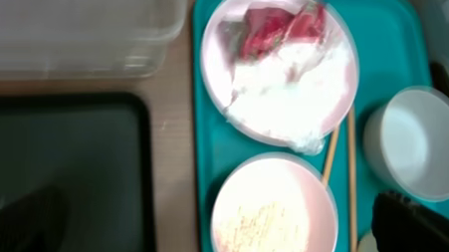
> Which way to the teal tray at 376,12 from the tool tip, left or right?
right
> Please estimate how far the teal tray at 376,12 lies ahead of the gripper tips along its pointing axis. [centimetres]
36.3 centimetres
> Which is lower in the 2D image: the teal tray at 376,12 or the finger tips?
the finger tips
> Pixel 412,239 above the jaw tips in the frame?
no
